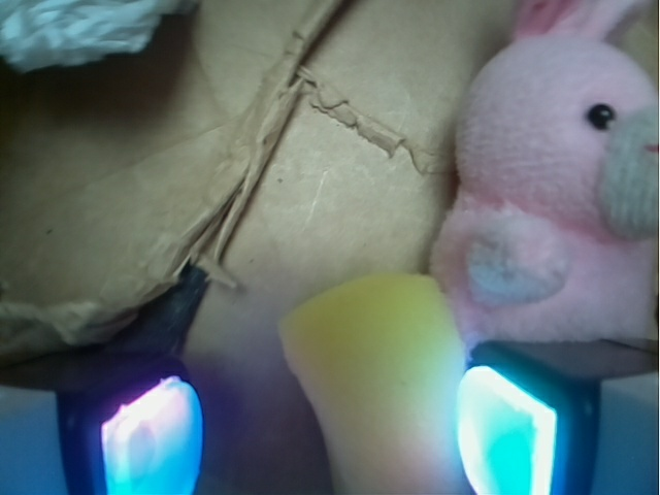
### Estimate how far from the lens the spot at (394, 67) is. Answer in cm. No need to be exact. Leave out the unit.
8

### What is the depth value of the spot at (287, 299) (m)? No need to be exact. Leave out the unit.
0.08

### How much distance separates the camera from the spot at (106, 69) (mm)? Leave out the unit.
77

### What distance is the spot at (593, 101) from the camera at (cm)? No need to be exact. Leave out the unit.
5

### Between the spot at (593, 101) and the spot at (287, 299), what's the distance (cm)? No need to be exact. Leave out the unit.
7

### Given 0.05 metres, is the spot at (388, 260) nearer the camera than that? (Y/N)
N

